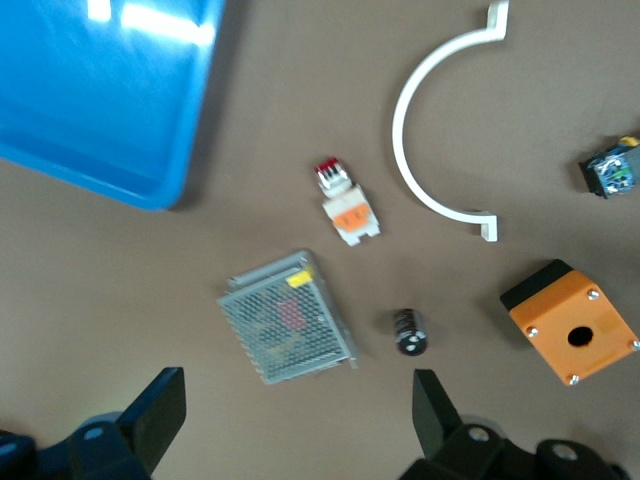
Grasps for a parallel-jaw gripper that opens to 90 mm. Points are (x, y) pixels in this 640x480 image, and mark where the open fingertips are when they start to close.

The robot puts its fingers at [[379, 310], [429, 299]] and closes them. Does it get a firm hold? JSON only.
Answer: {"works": false, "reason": "slips"}

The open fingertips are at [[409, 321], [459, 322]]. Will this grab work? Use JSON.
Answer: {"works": false, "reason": "finger_hits_object"}

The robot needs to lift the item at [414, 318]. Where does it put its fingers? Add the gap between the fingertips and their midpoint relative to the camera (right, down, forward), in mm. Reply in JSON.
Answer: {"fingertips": [[383, 332], [433, 324]], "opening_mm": 51, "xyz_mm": [88, 87, 401]}

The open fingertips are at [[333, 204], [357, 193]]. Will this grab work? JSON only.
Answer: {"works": false, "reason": "too_narrow"}

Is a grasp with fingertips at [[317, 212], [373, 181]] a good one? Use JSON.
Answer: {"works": true}

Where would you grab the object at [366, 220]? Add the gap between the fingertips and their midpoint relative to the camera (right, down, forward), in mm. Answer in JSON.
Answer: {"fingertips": [[319, 212], [373, 185]], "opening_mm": 58, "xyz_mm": [22, -44, 376]}

